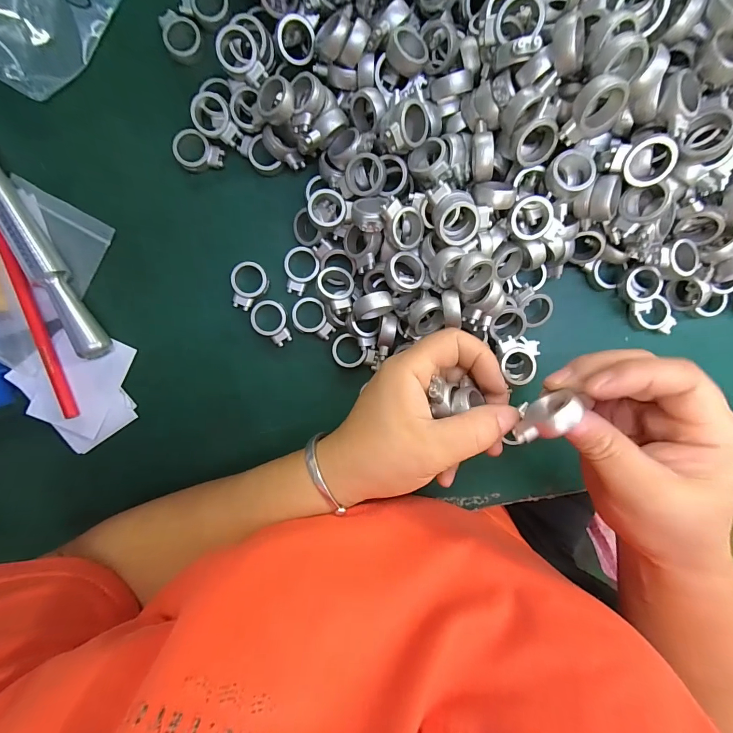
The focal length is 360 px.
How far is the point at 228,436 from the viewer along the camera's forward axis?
0.918ft

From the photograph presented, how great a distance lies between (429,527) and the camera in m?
0.21

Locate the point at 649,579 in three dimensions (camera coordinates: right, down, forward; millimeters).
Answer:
(160, 121, 205)

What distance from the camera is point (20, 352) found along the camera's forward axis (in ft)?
0.84

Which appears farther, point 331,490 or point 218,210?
point 218,210

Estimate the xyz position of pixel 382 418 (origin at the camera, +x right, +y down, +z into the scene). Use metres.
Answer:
(0.008, 0.027, 0.187)

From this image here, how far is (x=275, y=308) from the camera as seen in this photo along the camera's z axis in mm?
265

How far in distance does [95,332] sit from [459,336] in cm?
24.9

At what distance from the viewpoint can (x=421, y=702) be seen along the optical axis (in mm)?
135

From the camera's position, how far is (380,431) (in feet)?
0.61

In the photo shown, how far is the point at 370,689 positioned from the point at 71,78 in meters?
0.40

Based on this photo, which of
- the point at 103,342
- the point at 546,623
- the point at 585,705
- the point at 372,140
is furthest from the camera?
the point at 103,342

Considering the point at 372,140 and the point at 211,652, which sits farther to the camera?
the point at 372,140

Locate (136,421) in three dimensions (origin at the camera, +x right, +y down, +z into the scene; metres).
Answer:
(-0.176, 0.043, 0.278)

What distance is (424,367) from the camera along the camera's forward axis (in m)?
0.19

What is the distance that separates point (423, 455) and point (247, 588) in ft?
0.31

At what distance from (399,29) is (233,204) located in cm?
15.1

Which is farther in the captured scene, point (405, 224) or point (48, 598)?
point (405, 224)

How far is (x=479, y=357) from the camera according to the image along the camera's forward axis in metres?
0.20

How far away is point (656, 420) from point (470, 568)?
0.12m

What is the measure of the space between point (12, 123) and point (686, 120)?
431 mm

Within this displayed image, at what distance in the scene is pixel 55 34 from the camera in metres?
0.24

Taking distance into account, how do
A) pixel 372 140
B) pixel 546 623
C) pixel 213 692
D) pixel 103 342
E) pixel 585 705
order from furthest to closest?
pixel 103 342 → pixel 372 140 → pixel 546 623 → pixel 585 705 → pixel 213 692
